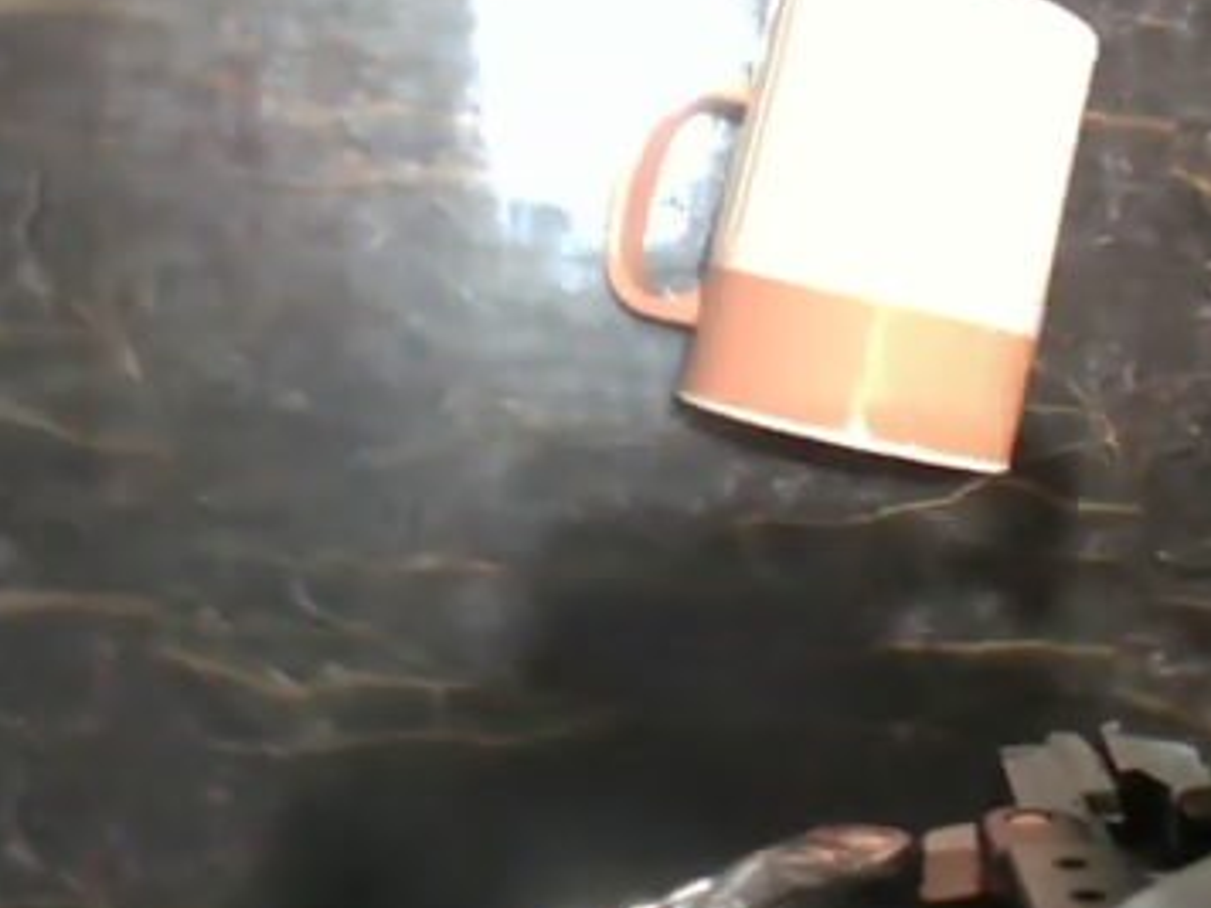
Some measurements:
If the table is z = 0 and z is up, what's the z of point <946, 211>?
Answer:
7.4 centimetres
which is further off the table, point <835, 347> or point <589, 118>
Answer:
Point <835, 347>
